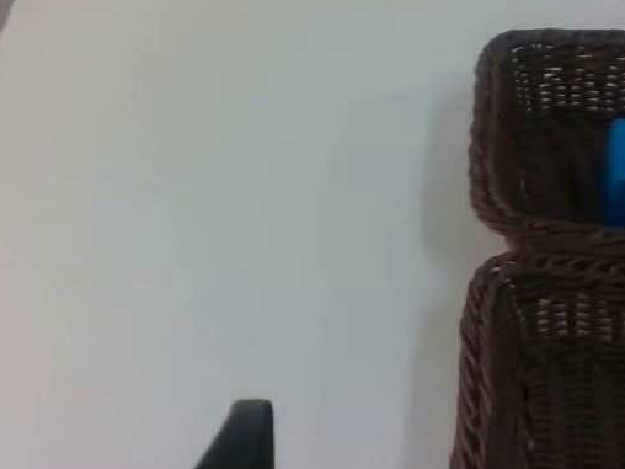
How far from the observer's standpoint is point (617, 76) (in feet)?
1.728

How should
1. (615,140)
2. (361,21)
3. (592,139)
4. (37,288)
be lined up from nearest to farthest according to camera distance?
(615,140) → (37,288) → (592,139) → (361,21)

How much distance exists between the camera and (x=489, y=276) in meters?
0.406

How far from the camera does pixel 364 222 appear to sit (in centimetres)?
51.3

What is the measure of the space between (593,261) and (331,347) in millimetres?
154

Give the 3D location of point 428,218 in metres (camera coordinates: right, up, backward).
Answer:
(0.078, 0.011, -0.512)

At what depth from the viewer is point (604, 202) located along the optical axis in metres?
0.467

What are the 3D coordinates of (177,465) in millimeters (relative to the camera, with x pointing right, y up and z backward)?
(-73, -126, -410)

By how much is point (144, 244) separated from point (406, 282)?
179 millimetres

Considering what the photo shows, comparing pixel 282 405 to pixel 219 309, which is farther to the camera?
pixel 219 309

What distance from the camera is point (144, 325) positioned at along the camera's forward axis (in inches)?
18.48

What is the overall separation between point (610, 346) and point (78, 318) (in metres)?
0.318

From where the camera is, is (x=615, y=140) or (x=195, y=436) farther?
(x=615, y=140)

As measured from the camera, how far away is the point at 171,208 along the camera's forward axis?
1.750ft

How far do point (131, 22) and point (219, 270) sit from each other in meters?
0.311

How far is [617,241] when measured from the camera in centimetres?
40.5

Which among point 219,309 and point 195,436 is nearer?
point 195,436

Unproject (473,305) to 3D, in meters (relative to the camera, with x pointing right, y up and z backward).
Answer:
(0.084, -0.037, -0.397)

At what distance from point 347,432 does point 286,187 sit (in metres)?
0.193

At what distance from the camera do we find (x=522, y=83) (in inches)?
21.10

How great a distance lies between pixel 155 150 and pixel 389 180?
0.590 ft

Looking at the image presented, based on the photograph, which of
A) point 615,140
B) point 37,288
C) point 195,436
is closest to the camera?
point 195,436

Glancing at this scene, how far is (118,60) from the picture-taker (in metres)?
0.653
